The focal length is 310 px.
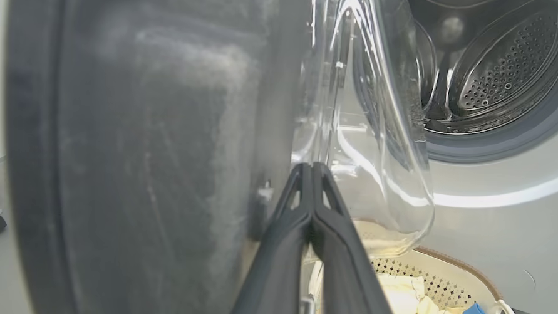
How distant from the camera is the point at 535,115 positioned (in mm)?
405

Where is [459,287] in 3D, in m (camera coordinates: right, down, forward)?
(0.311, 0.226, 0.524)

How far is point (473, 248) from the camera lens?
534 millimetres

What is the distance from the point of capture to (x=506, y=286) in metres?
0.55

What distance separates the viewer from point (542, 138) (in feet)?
1.34

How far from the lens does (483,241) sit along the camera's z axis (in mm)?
519

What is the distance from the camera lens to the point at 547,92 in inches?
15.21

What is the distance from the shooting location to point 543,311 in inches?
21.41

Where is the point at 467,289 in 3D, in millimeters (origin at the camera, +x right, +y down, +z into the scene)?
(321, 228, 516)

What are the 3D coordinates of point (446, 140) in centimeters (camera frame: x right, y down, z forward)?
(27.7, -2.6, 48.8)

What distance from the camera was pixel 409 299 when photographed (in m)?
0.52

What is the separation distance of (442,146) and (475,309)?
0.27m

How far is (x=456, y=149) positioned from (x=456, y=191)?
0.08 meters

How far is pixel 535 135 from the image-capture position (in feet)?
1.34
